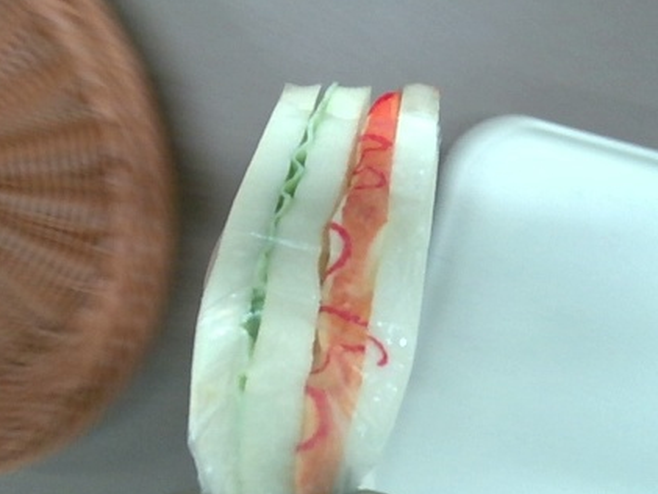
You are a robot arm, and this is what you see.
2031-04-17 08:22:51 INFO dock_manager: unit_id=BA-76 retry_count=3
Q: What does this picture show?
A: A wrapped sandwich with green and orange-red fillings is in the middle of a grey surface, between a round brown woven item on the left and a white tray on the right.
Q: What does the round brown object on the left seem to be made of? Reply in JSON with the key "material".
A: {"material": "wicker"}
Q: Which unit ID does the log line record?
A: The log line records the unit ID BA-76.
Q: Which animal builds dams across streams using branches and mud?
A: The beaver
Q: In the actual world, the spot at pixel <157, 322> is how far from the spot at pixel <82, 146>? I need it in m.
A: 0.098
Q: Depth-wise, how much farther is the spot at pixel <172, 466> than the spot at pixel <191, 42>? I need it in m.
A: 0.058
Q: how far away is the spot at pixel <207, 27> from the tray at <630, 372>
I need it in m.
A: 0.278
